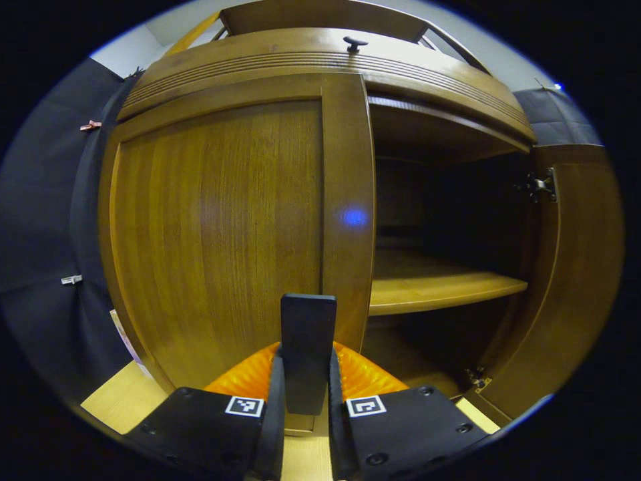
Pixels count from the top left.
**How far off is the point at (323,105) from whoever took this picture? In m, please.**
That's 0.128 meters.

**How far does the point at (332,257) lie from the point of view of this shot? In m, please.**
Roughly 0.147 meters.

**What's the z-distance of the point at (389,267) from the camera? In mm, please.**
Depth: 311 millimeters.

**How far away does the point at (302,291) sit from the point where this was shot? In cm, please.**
Maybe 15.4 centimeters.

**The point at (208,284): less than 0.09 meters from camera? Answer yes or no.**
no

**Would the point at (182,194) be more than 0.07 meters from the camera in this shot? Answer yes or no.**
yes

